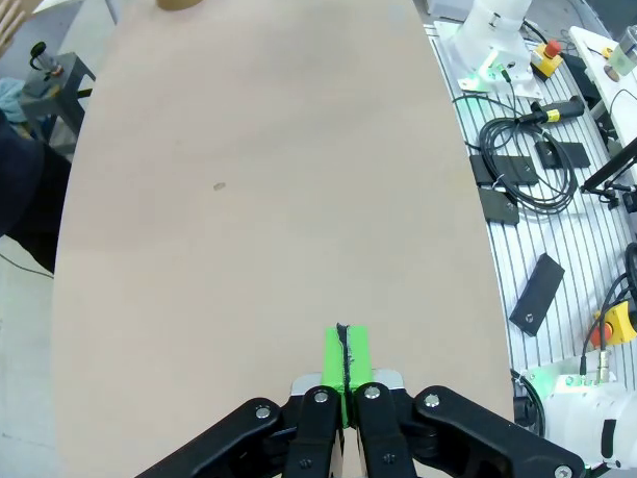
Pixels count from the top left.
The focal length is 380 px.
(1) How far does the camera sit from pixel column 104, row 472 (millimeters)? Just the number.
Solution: 349
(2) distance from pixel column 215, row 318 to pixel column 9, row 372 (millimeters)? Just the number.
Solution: 1453
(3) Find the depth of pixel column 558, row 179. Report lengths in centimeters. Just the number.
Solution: 68.9
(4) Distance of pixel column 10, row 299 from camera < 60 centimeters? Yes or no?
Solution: No.
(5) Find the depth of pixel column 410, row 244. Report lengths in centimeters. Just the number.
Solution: 46.7
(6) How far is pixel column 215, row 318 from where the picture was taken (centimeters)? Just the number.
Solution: 42.4
